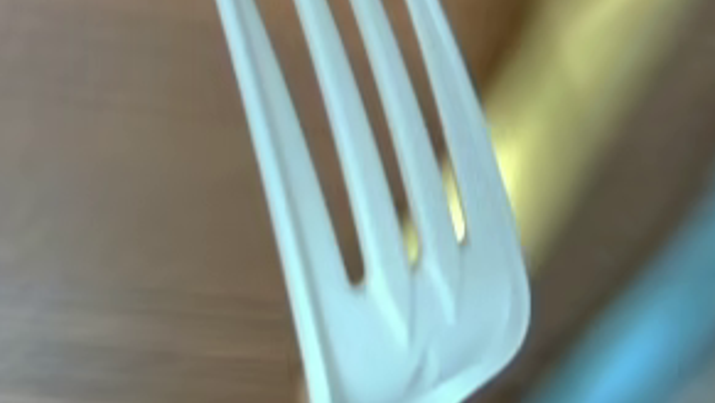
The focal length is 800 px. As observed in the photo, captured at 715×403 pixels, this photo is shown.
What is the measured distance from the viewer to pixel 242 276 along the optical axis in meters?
0.18

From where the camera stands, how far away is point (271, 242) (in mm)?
174

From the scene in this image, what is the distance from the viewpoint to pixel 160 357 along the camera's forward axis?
0.18 metres

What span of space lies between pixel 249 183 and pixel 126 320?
0.140ft

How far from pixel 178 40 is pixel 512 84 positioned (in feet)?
0.22

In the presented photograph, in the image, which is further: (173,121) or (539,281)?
(539,281)

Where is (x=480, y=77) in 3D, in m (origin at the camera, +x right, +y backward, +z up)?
(0.025, -0.166, 0.025)

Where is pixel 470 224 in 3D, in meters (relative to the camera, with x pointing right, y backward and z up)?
(0.025, -0.173, -0.005)

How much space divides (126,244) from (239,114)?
38 mm

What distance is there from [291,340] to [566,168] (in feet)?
0.24

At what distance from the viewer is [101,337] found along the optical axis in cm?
17.8

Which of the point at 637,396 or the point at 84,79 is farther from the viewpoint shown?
the point at 637,396

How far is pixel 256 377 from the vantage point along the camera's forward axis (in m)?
0.19

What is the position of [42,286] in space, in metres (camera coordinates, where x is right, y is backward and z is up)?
(-0.068, -0.173, -0.019)

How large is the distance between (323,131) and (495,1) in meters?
0.04

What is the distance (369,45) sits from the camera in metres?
0.16

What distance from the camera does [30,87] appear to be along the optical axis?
0.16 metres

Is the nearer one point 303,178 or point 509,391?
point 303,178

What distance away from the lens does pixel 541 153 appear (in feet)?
0.57

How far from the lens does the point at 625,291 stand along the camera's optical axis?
0.19m

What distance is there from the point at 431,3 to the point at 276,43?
0.03 metres
